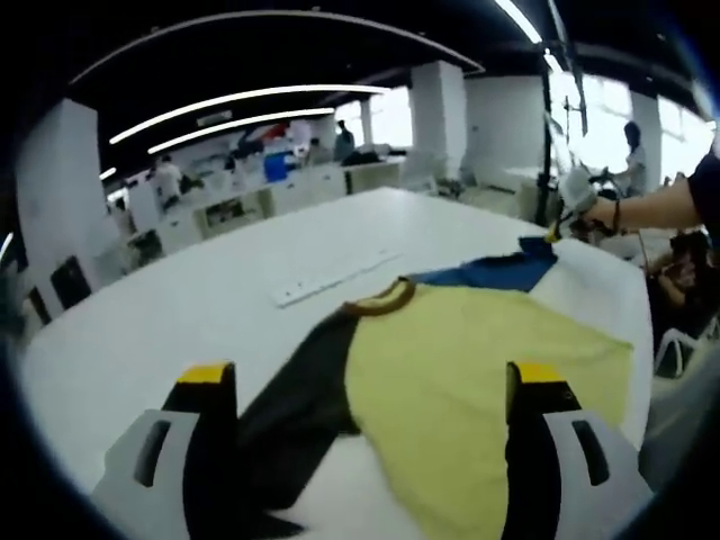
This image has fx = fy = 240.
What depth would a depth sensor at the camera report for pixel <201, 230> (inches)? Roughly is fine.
73
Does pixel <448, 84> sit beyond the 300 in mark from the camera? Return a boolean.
false
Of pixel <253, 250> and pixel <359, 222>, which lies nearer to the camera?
pixel <253, 250>
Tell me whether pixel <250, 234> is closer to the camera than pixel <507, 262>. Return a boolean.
false
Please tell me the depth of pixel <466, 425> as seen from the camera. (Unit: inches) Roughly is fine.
7
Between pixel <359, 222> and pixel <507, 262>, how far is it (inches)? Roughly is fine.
18
